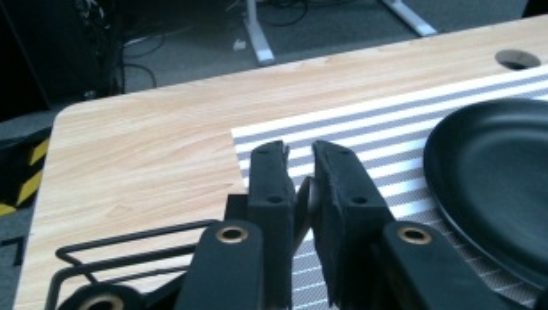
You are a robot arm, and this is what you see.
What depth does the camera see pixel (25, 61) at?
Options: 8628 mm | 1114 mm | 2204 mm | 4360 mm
1114 mm
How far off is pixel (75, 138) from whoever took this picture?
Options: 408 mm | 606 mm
408 mm
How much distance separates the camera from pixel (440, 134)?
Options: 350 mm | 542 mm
350 mm
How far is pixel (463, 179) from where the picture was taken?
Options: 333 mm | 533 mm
333 mm
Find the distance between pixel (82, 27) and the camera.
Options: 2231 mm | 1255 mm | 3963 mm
1255 mm
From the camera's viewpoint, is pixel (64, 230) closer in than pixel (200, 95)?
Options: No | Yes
Yes
